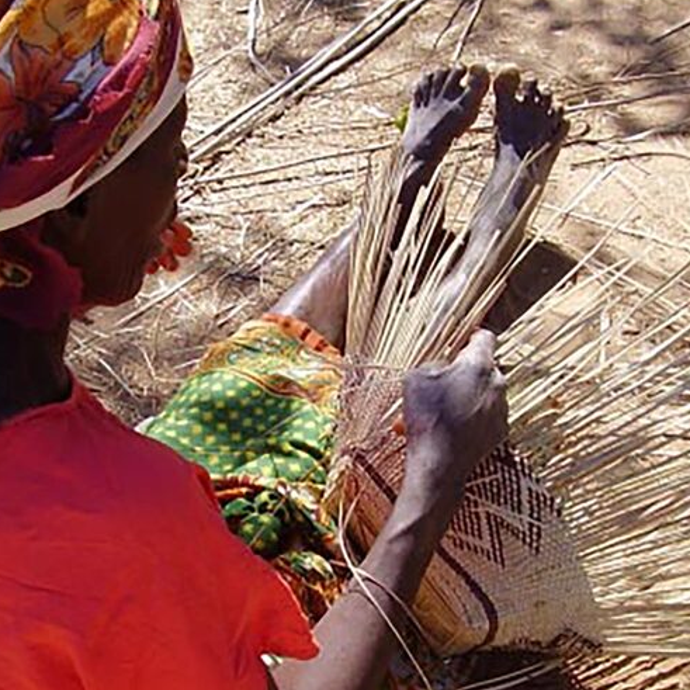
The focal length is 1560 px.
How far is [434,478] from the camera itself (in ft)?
5.79

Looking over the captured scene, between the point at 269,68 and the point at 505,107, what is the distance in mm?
807

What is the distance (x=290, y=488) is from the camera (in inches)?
80.4

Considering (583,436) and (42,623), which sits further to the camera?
(583,436)

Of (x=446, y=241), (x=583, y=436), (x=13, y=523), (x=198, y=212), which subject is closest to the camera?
(x=13, y=523)

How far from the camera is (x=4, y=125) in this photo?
1.23 m

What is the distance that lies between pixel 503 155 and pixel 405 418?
984 millimetres

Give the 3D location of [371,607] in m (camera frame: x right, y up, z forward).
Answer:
(0.03, -0.29, 1.70)

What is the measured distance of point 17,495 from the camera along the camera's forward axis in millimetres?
1284

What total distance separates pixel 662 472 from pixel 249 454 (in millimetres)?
553

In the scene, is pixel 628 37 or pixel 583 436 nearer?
pixel 583 436

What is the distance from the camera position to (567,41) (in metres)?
3.34

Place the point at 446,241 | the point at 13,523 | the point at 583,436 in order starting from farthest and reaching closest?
the point at 446,241 → the point at 583,436 → the point at 13,523

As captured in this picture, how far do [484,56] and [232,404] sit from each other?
1455 mm

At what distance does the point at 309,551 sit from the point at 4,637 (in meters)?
0.76

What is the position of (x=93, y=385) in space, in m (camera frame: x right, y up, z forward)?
(-0.45, -0.07, 2.77)

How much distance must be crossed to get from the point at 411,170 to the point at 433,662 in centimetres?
89

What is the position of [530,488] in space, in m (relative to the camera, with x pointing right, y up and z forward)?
(0.24, -0.19, 2.01)

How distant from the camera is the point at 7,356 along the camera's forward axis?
1.33 metres

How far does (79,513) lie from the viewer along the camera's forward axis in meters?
1.29

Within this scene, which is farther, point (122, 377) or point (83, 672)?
point (122, 377)

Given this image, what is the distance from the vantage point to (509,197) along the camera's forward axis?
2.59 meters

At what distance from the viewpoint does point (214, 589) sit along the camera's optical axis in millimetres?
1375
